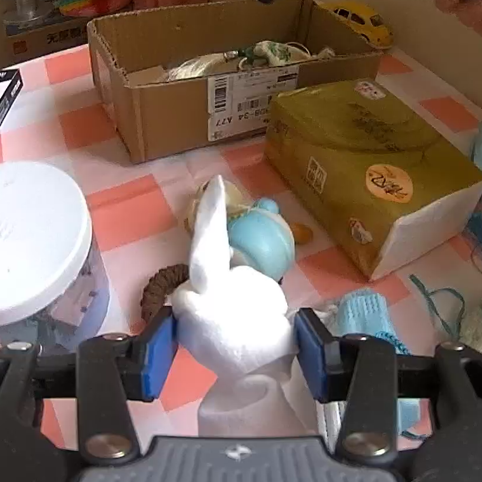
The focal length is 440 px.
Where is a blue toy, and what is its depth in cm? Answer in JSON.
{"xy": [263, 239], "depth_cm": 23.2}
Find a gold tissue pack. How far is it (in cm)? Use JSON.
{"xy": [366, 171], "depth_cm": 24.8}
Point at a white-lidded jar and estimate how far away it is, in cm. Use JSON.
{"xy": [5, 236], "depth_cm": 19.2}
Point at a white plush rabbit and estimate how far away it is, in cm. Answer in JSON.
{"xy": [234, 318], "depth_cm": 13.2}
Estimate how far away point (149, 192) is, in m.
0.312
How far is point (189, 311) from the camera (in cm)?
13.7
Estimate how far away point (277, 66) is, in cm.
31.8
